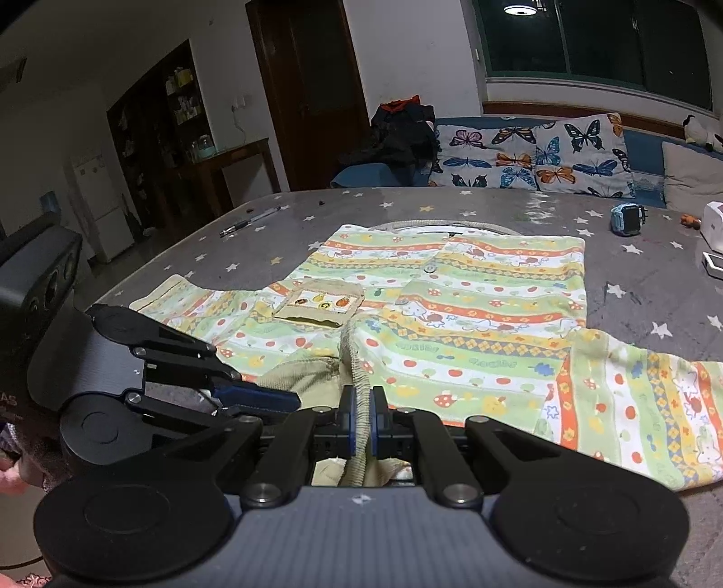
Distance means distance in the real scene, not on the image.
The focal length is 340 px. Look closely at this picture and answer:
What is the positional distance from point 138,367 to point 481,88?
241.4cm

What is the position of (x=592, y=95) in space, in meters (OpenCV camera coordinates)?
(1.663, -1.565, 1.600)

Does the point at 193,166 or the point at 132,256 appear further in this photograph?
the point at 132,256

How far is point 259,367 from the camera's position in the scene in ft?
0.88

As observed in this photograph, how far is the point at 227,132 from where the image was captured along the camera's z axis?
8.721 feet

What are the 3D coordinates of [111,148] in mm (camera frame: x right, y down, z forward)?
(-3474, -2298, 3292)

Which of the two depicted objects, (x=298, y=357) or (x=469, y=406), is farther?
(x=298, y=357)

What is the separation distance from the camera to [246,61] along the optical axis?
7.038 ft

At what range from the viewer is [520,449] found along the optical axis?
0.07 metres

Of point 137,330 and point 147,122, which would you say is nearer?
point 137,330

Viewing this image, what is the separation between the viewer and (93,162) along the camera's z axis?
3039 mm

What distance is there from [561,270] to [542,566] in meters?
0.34

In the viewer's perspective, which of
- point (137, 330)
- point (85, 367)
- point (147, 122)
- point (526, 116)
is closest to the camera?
point (85, 367)

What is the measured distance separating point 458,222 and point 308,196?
0.41m

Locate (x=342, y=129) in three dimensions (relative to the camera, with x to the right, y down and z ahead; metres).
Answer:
(-0.143, -1.389, 2.279)

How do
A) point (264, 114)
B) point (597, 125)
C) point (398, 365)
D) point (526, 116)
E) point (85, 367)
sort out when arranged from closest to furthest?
point (85, 367), point (398, 365), point (597, 125), point (526, 116), point (264, 114)

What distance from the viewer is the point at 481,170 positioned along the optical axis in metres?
1.62

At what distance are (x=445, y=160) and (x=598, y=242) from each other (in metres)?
1.62

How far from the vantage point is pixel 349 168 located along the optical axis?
1.55m

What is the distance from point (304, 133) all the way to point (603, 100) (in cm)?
239.5

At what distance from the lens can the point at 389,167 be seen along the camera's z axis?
160.6 cm

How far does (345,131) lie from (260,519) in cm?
264.0

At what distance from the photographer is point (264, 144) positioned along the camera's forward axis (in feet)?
8.41
